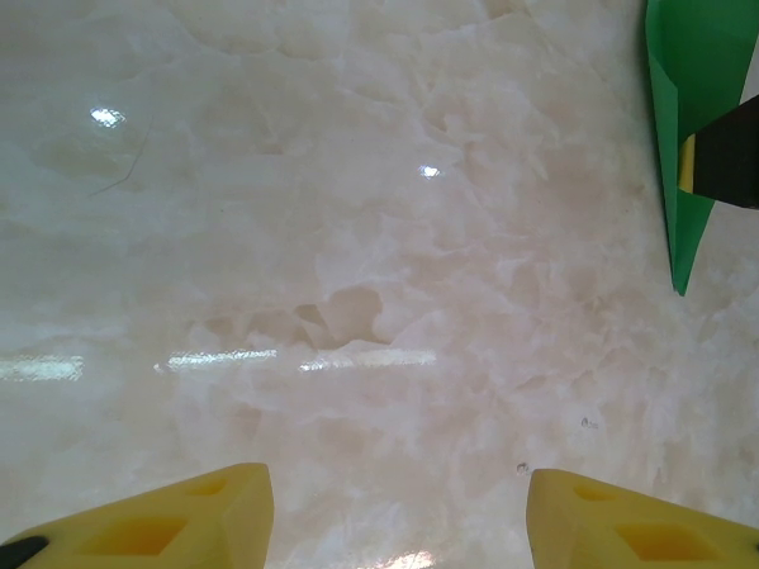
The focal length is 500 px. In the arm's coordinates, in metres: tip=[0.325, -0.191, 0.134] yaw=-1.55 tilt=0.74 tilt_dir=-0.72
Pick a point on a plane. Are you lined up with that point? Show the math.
Plane: pixel (695, 103)
Where the gripper would land if it went straight down: (241, 413)
Gap right in the picture: about 0.259 m
Gap up in the picture: about 0.176 m
Picture right, in the arm's axes = (cos(yaw), sin(yaw)) = (cos(-1.55), sin(-1.55)) = (0.021, -1.000)
Picture up, in the arm's axes = (-sin(yaw), cos(yaw)) = (1.000, 0.021)
Move = gap right * picture right + gap up * picture up = 0.259 * (0.021, -1.000) + 0.176 * (1.000, 0.021) = (0.181, -0.255) m
Target = tip + move = (0.325, -0.191) + (0.181, -0.255) = (0.506, -0.446) m
Length of the move = sqrt(0.181^2 + (-0.255)^2) = 0.313 m
Lined up (within 0.02 m)? 0.313 >= 0.02, so no
